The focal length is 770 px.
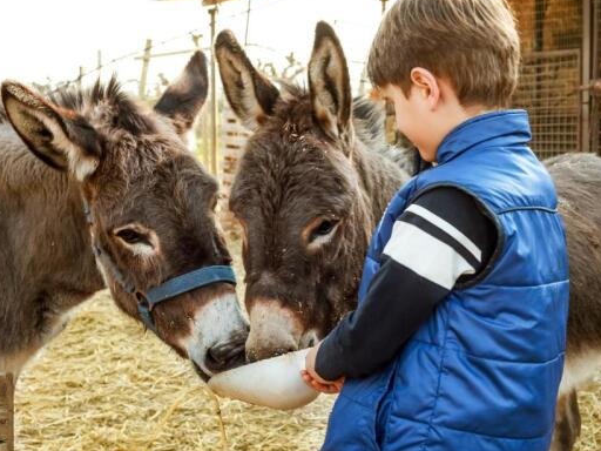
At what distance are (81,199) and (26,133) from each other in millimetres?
331

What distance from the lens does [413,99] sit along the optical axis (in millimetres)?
1688

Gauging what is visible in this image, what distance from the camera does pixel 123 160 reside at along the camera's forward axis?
266cm

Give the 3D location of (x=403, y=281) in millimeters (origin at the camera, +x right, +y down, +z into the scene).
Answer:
(196, 106, 1478)

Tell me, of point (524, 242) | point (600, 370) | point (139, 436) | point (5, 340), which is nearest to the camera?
point (524, 242)

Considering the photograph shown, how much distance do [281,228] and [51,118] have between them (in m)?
0.89

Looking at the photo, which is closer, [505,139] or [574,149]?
[505,139]

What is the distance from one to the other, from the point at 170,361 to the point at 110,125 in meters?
3.35

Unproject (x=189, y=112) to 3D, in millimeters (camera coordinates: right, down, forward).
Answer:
(-459, -469, 3197)

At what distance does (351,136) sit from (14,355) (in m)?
1.52

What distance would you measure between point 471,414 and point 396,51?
0.78m

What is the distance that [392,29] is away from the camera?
170 centimetres

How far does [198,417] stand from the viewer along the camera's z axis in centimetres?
465

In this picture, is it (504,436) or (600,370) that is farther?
(600,370)

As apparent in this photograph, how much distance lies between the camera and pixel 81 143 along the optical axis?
8.63 feet

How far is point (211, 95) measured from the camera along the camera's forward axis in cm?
846

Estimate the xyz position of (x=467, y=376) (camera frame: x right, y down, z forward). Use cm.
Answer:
(32, 29, 150)

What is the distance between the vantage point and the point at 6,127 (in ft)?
10.0

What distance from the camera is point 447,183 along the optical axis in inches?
58.9

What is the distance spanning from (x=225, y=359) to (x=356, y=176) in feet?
2.39

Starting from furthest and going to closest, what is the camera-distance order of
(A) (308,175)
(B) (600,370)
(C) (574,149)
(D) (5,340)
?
(C) (574,149), (B) (600,370), (D) (5,340), (A) (308,175)

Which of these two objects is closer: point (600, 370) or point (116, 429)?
point (116, 429)

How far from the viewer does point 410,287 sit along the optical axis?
1471mm
